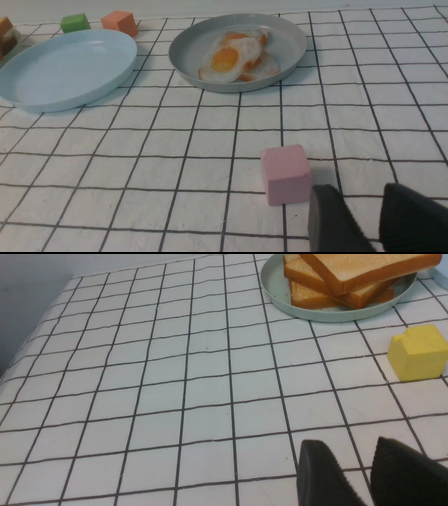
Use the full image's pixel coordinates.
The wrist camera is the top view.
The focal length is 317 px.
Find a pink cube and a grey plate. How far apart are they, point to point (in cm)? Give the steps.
Pink cube: at (285, 173), depth ≈ 24.5 cm
Grey plate: at (189, 52), depth ≈ 46.7 cm
Difference across the image ≈ 18.2 cm
Depth difference = 46.7 - 24.5 = 22.2 cm
Distance = √(difference across the image² + depth difference²) = √(18.2² + 22.2²) = 28.7 cm
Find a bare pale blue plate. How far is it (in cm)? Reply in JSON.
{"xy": [69, 69], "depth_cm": 46.2}
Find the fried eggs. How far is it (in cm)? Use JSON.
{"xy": [227, 59], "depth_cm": 40.9}
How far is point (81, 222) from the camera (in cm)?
27.5
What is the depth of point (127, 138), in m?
0.346
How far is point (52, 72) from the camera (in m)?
0.461
